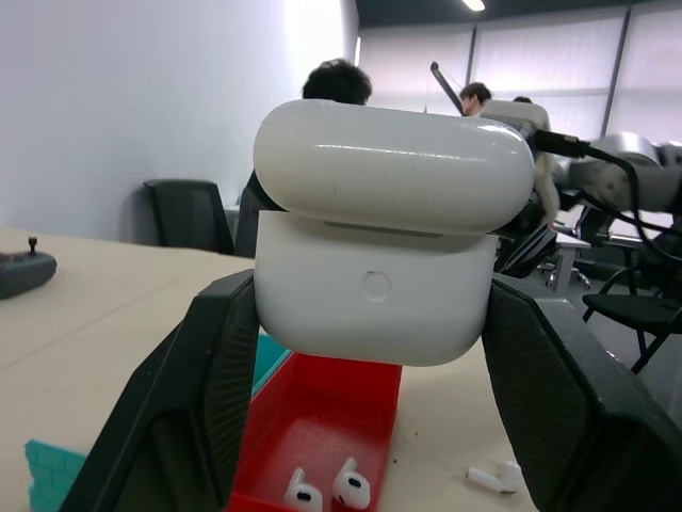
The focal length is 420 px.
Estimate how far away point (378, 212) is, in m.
0.08
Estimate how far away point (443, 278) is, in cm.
8.5
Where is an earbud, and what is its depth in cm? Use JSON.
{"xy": [352, 485], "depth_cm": 22.2}
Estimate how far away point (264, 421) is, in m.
0.27
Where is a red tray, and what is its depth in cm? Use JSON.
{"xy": [323, 411], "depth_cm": 30.3}
